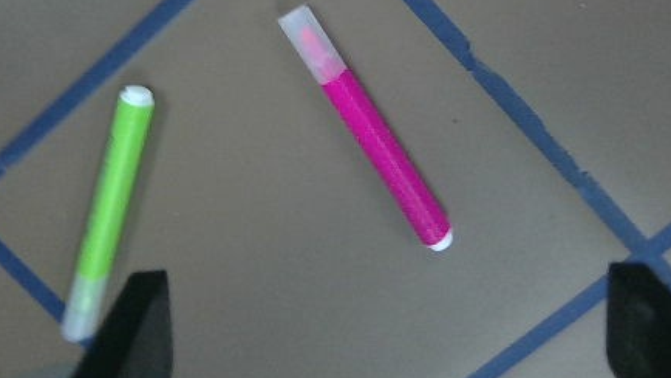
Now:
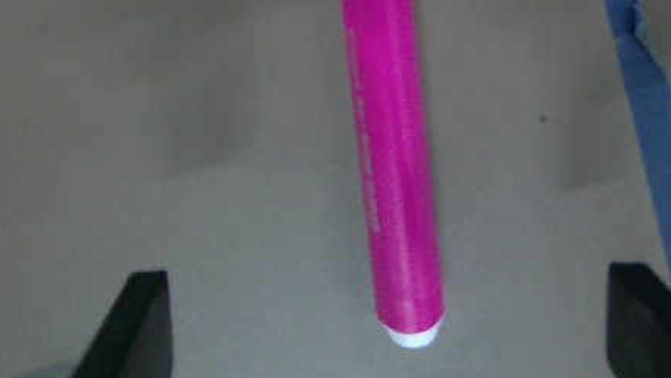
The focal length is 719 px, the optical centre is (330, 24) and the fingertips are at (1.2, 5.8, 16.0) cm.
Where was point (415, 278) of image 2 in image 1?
[427, 218]
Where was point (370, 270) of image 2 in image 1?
[410, 222]
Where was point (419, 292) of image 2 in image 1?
[434, 222]
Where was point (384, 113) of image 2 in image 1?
[377, 152]
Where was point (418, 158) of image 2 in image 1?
[405, 162]
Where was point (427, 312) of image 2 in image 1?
[441, 230]
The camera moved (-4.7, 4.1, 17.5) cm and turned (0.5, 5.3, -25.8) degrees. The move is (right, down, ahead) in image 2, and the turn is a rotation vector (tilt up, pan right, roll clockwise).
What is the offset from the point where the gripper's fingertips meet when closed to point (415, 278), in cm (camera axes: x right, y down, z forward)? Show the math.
In image 1: (427, 218)
Lens distortion: small
Corrected for the turn = (427, 218) rotated by (-0.5, -5.3, 25.8) degrees = (267, 232)
Shift in x = 267 - 415 = -148 px
Pixels from centre = 267 - 330 = -63 px
Depth = (focal length × move right - pixels from centre × move ahead) / shift = (719 × (-4.7) - (-63) × 17.5) / (-148) = (-3379.3 - (-1102.5)) / (-148) = -2276.8 / (-148) = 15.4 cm
Right of the camera = (x - centre x) × depth / focal length = (415 - 330) × 15.4 / 719 = 1.8 cm
Down from the camera = (y - centre y) × depth / focal length = (278 - 24) × 15.4 / 719 = 5.4 cm
From the fingertips = (right, down, depth) - fingertips = (1.8, 5.4, 15.4) - (1.2, 5.8, 16.0) = (0.6, -0.4, -0.6) cm
If I closed now, would that point be between the fingertips? yes
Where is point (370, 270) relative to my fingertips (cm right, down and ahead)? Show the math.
In image 1: (410, 222)
Lens distortion: small
Corrected for the turn = (410, 222) rotated by (-0.5, -5.3, 25.8) degrees = (250, 229)
Shift in x = 250 - 370 = -120 px
Pixels from centre = 250 - 330 = -80 px
Depth = (focal length × move right - pixels from centre × move ahead) / shift = (719 × (-4.7) - (-80) × 17.5) / (-120) = (-3379.3 - (-1400)) / (-120) = -1979.3 / (-120) = 16.5 cm
Right of the camera = (x - centre x) × depth / focal length = (370 - 330) × 16.5 / 719 = 0.9 cm
Down from the camera = (y - centre y) × depth / focal length = (270 - 24) × 16.5 / 719 = 5.6 cm
From the fingertips = (right, down, depth) - fingertips = (0.9, 5.6, 16.5) - (1.2, 5.8, 16.0) = (-0.3, -0.2, 0.5) cm
If I closed now, would that point be between the fingertips? yes
